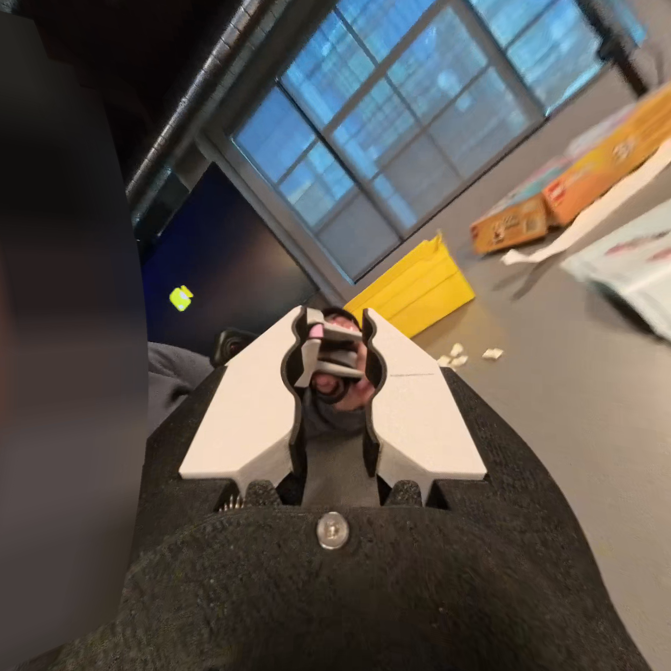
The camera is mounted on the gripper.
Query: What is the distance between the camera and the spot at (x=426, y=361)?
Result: Roughly 0.10 meters.
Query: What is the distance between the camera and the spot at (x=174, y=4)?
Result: Roughly 2.10 meters.
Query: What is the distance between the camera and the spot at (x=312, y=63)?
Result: Roughly 2.67 meters.
